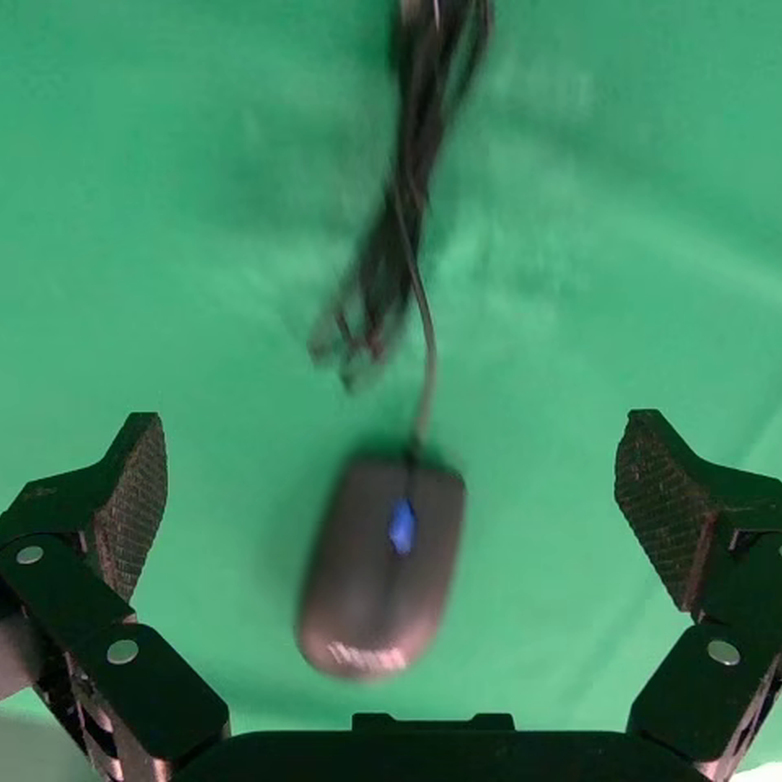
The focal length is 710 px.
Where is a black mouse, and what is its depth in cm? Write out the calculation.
Location: (390, 530)
Endpoints: (314, 553), (449, 586)
Apparent size = √((449 - 314)² + (586 - 553)²) = 139 px
Physical size ≈ 6.0 cm
Distance from the camera = focal length × physical size / apparent size = 710 × 6.0 / 139 = 30.6 cm
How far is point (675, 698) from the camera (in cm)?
7.5
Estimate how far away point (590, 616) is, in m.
0.319
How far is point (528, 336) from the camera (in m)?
0.271
